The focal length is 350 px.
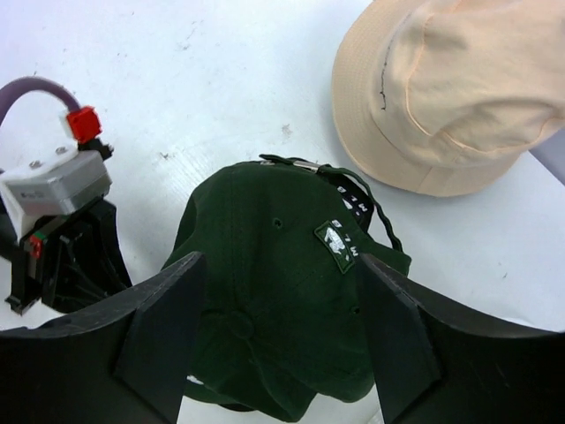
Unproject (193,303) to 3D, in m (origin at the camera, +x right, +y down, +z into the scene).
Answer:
(-0.033, 0.035, 0.132)

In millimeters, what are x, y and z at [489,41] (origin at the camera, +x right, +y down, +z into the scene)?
(163, -132, 268)

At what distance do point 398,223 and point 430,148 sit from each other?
164 millimetres

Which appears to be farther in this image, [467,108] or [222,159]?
[222,159]

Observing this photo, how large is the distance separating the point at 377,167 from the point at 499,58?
0.592ft

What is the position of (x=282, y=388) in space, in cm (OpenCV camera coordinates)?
(0.1, 10.6, 20.7)

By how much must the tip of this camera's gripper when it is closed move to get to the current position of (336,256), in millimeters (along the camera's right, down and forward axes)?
(36, 9, 58)

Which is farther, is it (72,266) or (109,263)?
(109,263)

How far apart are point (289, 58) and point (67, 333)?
0.521m

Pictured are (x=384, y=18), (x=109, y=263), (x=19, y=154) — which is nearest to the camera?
(x=109, y=263)

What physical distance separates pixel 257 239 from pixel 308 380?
87mm

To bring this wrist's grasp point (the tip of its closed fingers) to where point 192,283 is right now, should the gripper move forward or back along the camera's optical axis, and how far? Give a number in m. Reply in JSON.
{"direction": "back", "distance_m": 0.019}

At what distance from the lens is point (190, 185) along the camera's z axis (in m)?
0.468

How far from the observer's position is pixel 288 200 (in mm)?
215

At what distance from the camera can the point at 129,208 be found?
1.494 feet

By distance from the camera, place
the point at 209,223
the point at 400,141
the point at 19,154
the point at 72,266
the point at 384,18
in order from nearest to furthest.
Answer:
the point at 209,223 → the point at 72,266 → the point at 400,141 → the point at 384,18 → the point at 19,154

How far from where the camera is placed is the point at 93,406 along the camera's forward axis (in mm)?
66

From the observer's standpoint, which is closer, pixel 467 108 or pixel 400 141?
pixel 467 108

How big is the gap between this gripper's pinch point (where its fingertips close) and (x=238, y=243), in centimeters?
5.3

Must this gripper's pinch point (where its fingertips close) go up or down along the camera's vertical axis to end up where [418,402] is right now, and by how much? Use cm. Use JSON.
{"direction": "down", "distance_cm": 2.7}

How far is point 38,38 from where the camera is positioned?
0.492 meters

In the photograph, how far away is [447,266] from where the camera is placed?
18.69 inches

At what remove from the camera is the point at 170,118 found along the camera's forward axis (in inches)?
19.07

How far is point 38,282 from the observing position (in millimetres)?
272

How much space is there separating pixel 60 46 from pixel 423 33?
488mm

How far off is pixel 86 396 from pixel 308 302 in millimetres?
146

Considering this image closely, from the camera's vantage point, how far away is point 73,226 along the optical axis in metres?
0.248
